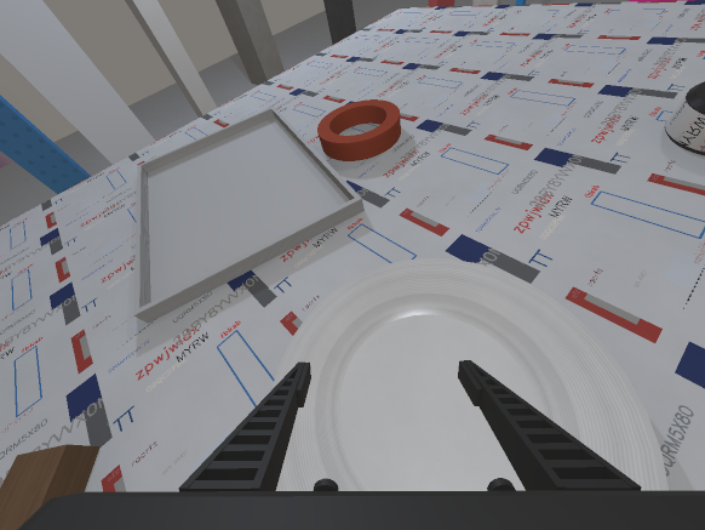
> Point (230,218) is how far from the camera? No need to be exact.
32 centimeters
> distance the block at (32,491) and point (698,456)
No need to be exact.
36 centimeters
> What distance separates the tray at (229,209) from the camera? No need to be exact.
33 centimeters
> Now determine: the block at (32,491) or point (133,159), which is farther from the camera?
point (133,159)
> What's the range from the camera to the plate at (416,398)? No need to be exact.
16 centimeters
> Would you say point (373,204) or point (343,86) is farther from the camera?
point (343,86)
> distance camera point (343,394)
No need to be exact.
17 centimeters
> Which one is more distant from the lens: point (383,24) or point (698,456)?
point (383,24)
